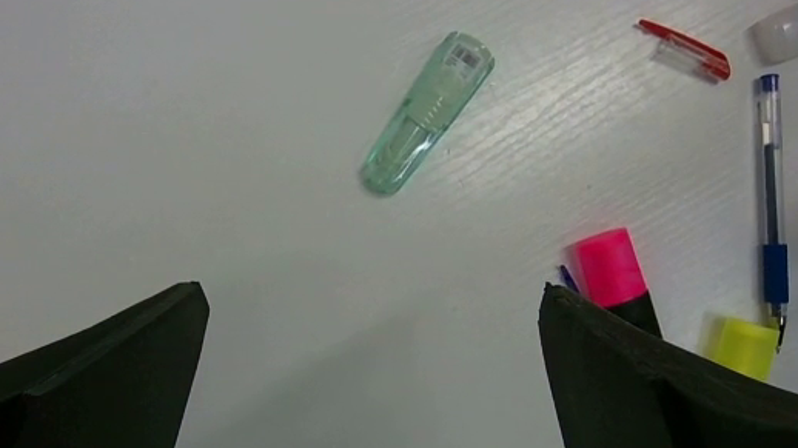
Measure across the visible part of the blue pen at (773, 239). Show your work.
Actual span ~ 13.5 cm
Edges: (766, 76), (778, 347)
Span in the image = sqrt((778 - 766)**2 + (347 - 76)**2) = 271 px
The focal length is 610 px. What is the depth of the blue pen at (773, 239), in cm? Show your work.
Distance = focal length * actual span / span in the image = 610 * 13.5 / 271 = 30.4 cm
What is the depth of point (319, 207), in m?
0.296
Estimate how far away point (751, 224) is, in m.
0.300
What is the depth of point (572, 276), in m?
0.299
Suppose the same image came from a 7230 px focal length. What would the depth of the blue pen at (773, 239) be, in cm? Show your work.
Distance = focal length * actual span / span in the image = 7230 * 13.5 / 271 = 360.2 cm
